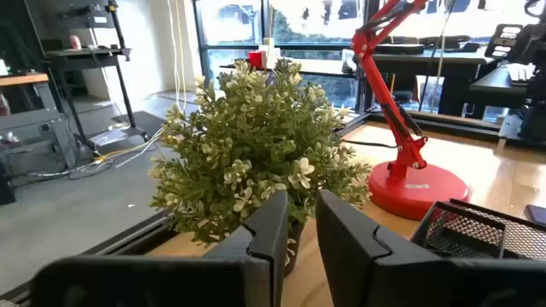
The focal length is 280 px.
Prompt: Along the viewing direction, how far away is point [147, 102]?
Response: Somewhere near 433.5 cm.

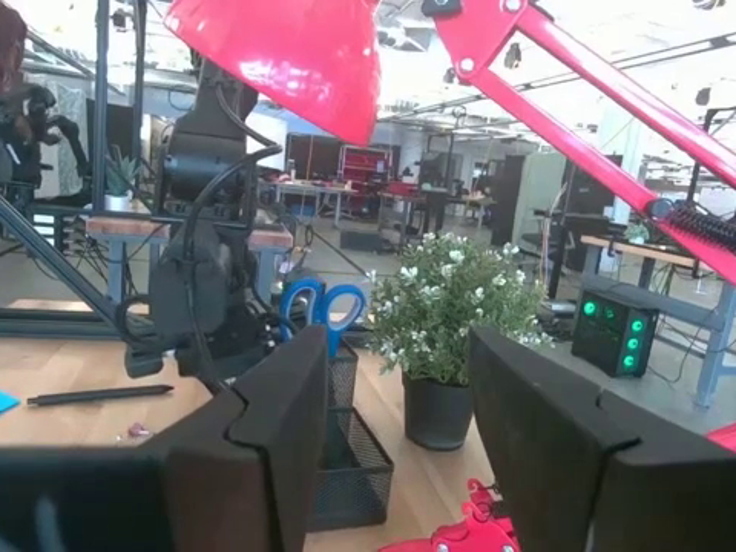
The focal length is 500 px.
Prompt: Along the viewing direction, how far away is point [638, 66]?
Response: Somewhere near 414.8 cm.

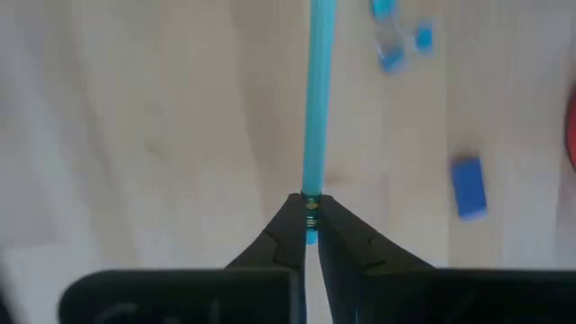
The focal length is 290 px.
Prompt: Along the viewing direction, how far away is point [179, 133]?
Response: Somewhere near 19.6 cm.

